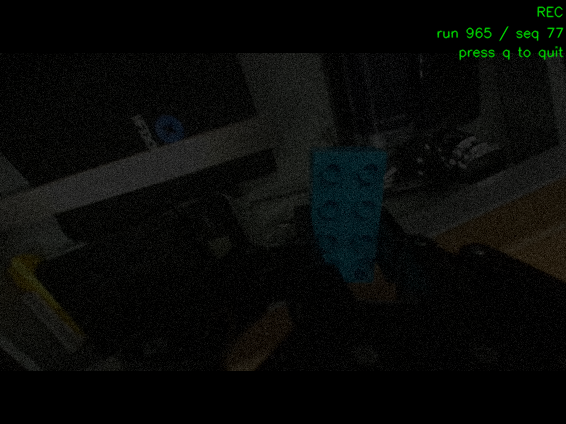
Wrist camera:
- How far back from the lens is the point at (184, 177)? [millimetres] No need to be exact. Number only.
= 297
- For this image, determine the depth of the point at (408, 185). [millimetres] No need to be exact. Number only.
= 332
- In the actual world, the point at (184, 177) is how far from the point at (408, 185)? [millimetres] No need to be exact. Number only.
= 222
